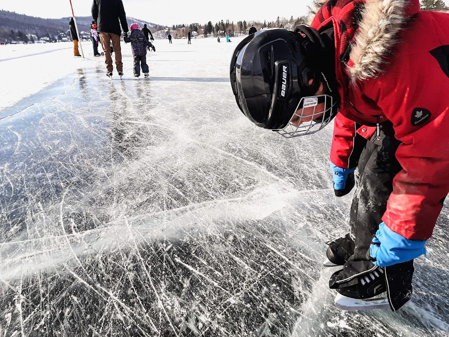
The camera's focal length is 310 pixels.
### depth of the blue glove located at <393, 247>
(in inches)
28.9 in

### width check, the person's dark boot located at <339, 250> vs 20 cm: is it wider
No

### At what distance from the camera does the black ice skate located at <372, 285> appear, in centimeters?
84.4 cm

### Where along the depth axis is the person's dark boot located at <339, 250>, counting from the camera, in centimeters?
95.8 cm

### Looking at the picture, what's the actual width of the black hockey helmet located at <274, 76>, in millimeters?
246 mm

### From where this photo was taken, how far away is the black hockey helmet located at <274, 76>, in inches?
29.7 in

